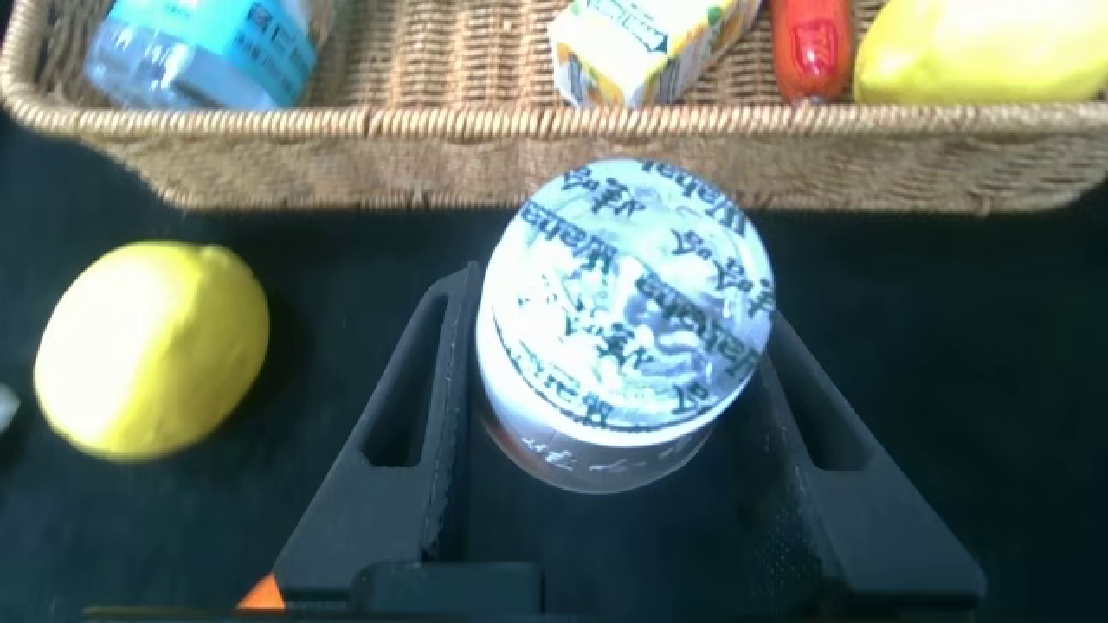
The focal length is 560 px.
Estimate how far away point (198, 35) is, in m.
0.199
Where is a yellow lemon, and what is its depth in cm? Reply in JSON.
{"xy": [156, 340], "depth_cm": 18.3}
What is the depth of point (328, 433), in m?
0.223
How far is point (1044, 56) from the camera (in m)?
0.171
